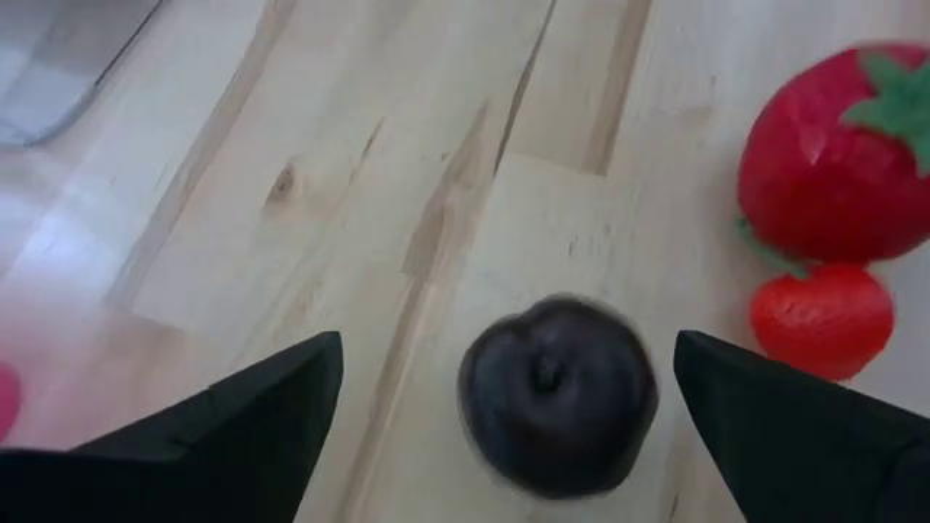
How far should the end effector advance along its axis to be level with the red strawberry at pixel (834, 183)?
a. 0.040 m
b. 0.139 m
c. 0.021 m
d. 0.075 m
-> a
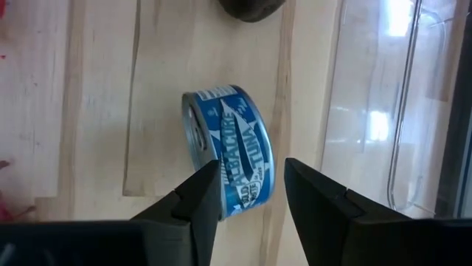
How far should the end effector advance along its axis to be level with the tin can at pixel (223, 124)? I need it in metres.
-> 0.020 m
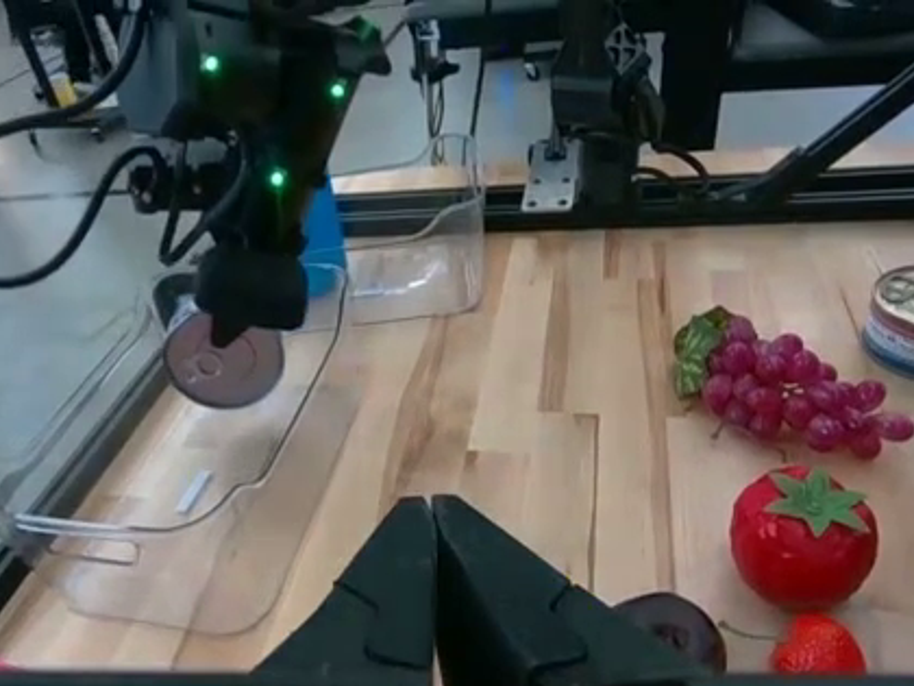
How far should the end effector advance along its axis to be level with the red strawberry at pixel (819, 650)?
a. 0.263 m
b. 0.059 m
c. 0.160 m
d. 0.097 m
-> c
